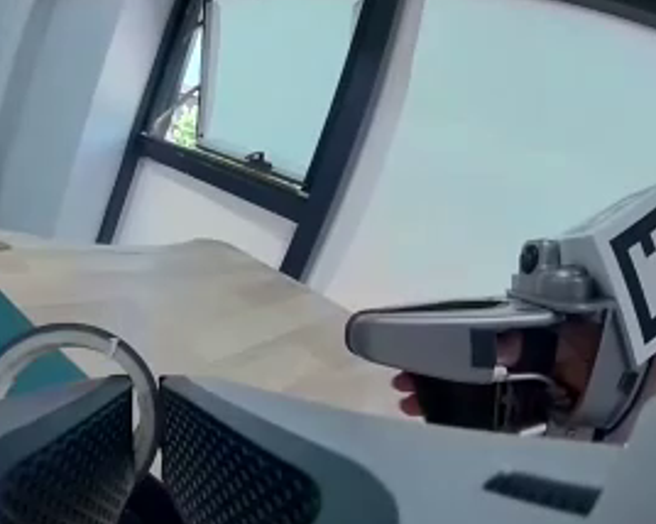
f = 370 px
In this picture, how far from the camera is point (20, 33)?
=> approx. 115.8 cm
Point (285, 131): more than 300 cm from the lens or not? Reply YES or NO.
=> NO
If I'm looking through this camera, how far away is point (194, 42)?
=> approx. 147.8 cm
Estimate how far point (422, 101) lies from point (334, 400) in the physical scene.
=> approx. 101.0 cm
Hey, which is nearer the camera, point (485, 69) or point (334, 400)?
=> point (334, 400)
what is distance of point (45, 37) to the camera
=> approx. 134.8 cm
